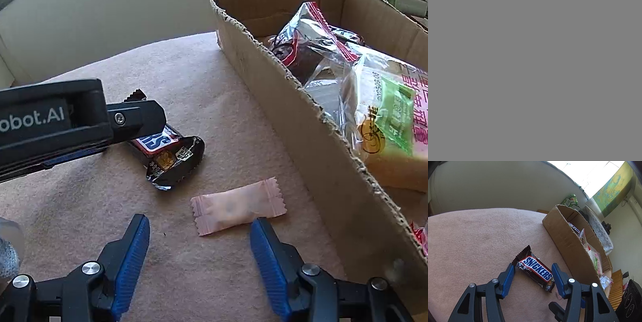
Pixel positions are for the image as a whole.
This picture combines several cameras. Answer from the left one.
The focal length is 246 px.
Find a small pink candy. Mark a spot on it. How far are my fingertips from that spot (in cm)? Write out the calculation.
Where the fingertips would meet: at (199, 227), depth ~ 12.9 cm
Small pink candy: at (238, 207), depth ~ 12.8 cm
Ahead = object depth - fingertip depth = 12.8 - 12.9 = -0.1 cm
Right of the fingertips ~ 2.1 cm
Down from the fingertips ~ -1.1 cm
Distance = sqrt(ahead**2 + right**2 + down**2) = sqrt((-0.1)**2 + 2.1**2 + (-1.1)**2) = 2.4 cm
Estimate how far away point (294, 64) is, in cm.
13.5
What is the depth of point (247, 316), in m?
0.096
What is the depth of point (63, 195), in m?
0.157
